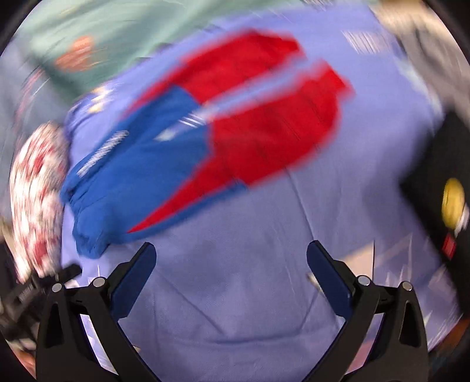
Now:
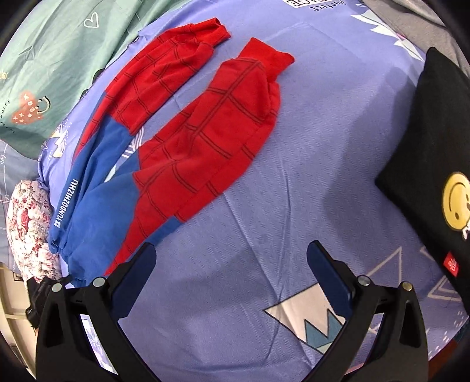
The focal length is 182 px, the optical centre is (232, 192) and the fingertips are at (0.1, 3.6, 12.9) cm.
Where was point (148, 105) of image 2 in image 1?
[222, 86]
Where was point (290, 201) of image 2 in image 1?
[340, 189]
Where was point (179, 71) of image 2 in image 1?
[258, 68]
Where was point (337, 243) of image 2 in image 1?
[369, 227]
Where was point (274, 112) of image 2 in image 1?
[334, 121]
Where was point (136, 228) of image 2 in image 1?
[189, 187]
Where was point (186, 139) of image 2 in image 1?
[266, 120]
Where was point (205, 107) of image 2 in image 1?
[286, 102]
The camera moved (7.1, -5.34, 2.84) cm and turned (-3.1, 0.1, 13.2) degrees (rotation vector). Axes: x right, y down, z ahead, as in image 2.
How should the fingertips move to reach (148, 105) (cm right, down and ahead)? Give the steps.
Same point in image 1: (222, 86)
Lens distortion: too large to triangulate
Estimated depth ~ 24.0 cm
Right of the camera ~ -13.3 cm
Down from the camera ~ -13.8 cm
From the fingertips = (right, down, depth) - fingertips = (-13.3, -13.8, 24.0) - (0.1, 3.6, 12.9) = (-13.4, -17.4, 11.1) cm
Would closing now pinch that exact spot? no
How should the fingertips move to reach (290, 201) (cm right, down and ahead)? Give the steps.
Same point in image 1: (340, 189)
Lens distortion: too large to triangulate
Estimated depth ~ 16.1 cm
Right of the camera ~ 5.4 cm
Down from the camera ~ 0.8 cm
From the fingertips = (right, down, depth) - fingertips = (5.4, 0.8, 16.1) - (0.1, 3.6, 12.9) = (5.3, -2.8, 3.2) cm
Would closing now pinch that exact spot? no
